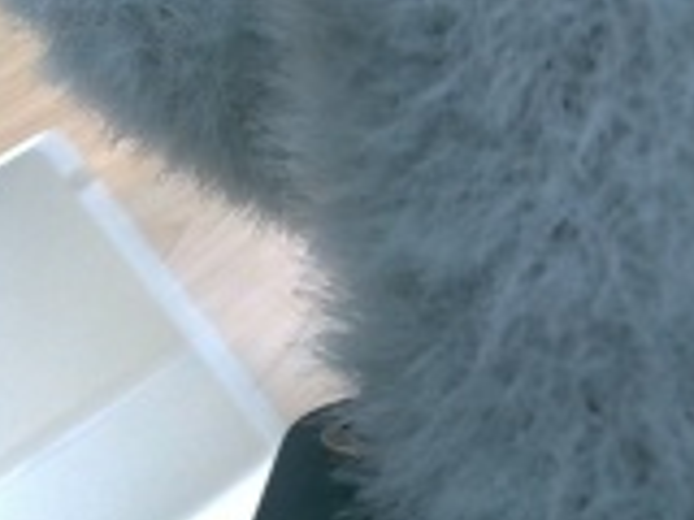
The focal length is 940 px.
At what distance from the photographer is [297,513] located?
0.240 feet

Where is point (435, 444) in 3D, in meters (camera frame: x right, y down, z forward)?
(0.006, 0.012, 0.064)

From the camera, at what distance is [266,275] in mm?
392

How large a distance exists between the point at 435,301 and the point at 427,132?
0.43 inches

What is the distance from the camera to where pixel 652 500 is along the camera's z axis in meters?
0.058

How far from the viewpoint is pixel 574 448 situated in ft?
0.194

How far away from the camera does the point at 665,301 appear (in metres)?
0.057

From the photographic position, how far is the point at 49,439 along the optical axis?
0.363 meters

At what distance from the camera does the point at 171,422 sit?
0.366 meters

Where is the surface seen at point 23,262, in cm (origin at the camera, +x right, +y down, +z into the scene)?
(-8.6, 0.1, 28.2)

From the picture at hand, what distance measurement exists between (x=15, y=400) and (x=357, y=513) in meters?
0.289

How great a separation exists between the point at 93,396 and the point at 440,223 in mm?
321

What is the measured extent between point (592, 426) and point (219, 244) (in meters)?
0.347

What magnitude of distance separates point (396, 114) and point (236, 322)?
32.9 cm

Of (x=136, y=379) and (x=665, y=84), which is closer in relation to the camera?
(x=665, y=84)

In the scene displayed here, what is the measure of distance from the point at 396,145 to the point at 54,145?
7.86 inches

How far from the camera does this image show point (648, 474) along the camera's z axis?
58mm

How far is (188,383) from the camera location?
37.0 centimetres

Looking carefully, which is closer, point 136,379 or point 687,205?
point 687,205

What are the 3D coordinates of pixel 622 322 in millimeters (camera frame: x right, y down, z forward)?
(17, 4, 58)
